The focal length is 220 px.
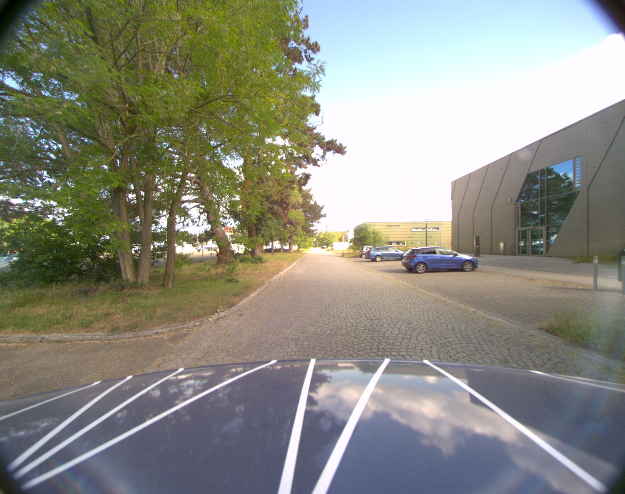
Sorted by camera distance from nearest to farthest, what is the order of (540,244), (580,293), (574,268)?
(580,293) → (574,268) → (540,244)

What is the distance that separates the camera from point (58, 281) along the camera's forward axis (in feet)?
22.5

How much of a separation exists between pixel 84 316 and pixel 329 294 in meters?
6.19

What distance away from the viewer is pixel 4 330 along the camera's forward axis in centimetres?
401

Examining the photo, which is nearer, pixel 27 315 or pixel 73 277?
pixel 27 315

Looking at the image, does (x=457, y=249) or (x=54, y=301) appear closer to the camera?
(x=54, y=301)

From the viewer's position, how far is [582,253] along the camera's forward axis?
15643mm

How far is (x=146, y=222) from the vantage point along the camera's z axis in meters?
6.70

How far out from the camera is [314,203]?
36.8 meters

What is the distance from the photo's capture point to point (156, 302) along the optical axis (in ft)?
19.9

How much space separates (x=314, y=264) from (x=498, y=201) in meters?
20.4

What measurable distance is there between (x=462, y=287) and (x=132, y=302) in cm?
1122

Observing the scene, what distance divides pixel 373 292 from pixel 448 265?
6870 mm

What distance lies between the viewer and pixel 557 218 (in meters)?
35.4

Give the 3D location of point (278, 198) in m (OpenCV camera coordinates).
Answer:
(-1.90, -2.74, 11.87)

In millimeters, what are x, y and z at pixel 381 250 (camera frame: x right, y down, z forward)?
(6703, 128, 21829)

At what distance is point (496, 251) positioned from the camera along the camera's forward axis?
23128 millimetres

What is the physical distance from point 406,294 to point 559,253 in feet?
60.9

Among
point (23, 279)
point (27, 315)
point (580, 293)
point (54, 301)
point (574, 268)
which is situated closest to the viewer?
point (27, 315)

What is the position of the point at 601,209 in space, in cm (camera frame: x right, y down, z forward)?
(1922, -270, 1468)

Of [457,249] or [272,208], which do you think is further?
[457,249]

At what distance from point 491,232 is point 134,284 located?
3021 cm

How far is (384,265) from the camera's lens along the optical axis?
18.4 metres
